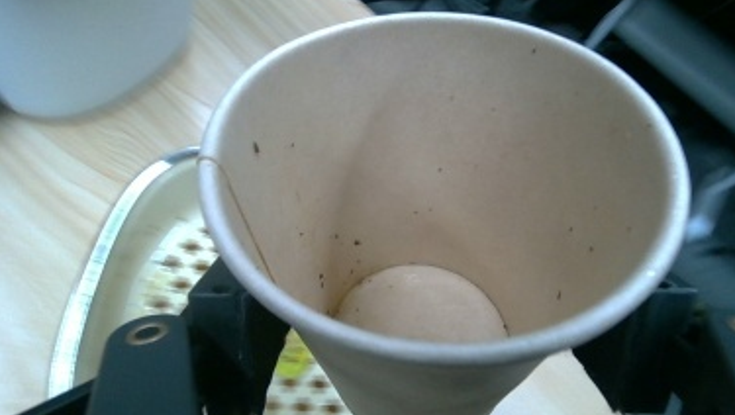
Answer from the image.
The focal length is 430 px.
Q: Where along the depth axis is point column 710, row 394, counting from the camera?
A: Roughly 0.059 m.
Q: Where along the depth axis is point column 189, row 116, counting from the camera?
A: Roughly 0.357 m.
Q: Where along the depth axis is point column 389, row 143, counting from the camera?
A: Roughly 0.111 m.
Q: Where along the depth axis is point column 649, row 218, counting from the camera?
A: Roughly 0.062 m.
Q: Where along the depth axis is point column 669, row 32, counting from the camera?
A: Roughly 1.559 m.
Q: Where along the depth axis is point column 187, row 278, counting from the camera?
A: Roughly 0.187 m.
